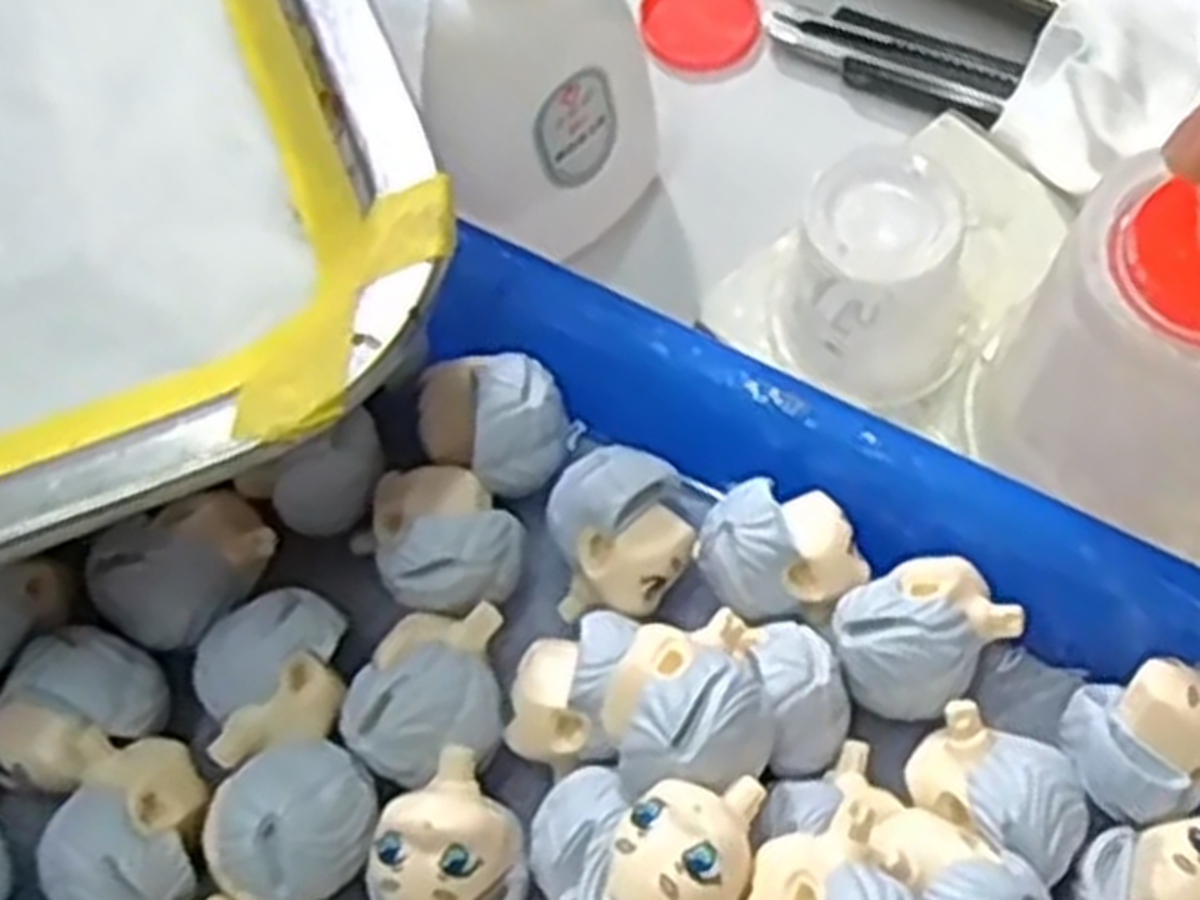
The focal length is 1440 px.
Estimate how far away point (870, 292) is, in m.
0.243
